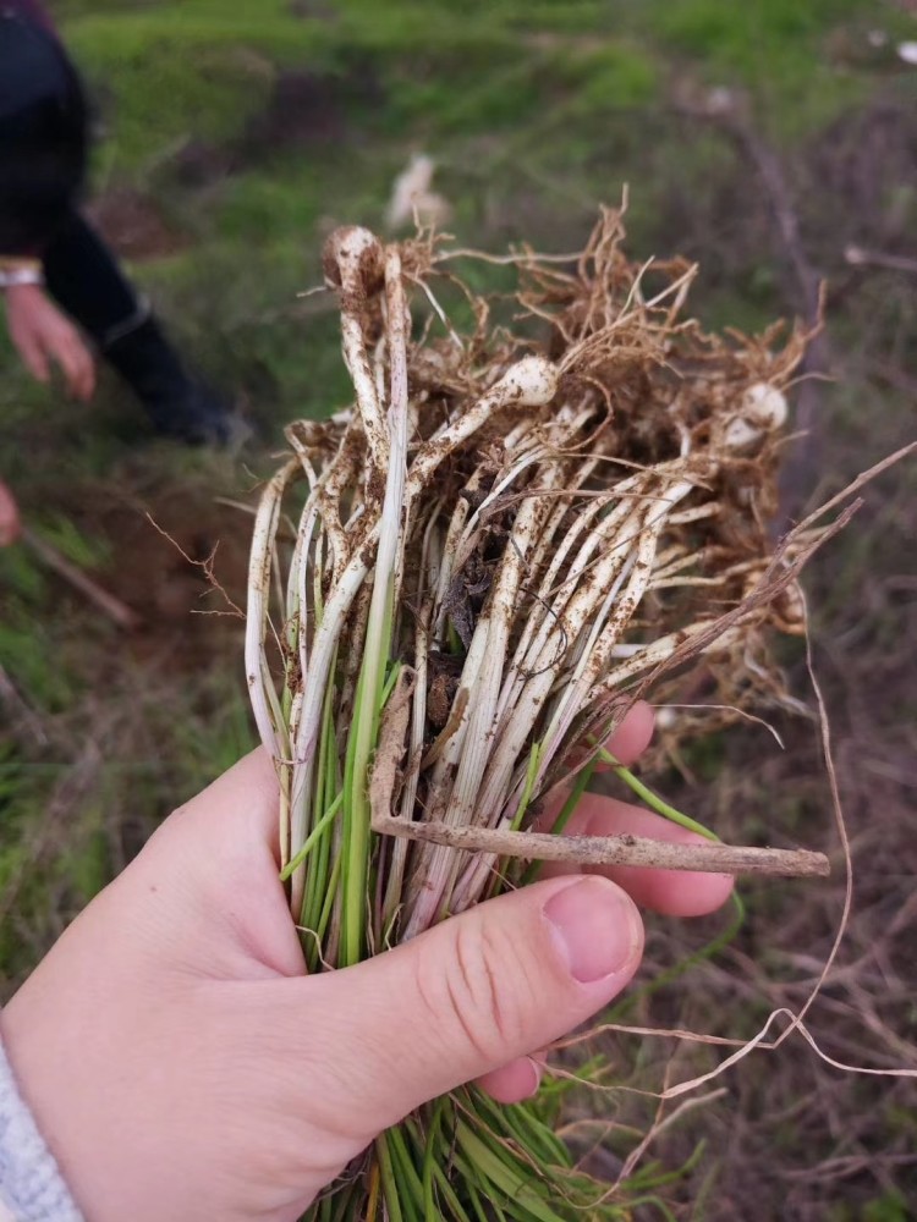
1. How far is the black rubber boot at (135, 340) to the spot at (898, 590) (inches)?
43.9
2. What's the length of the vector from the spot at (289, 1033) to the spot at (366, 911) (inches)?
3.8
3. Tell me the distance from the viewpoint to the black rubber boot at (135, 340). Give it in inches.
61.0
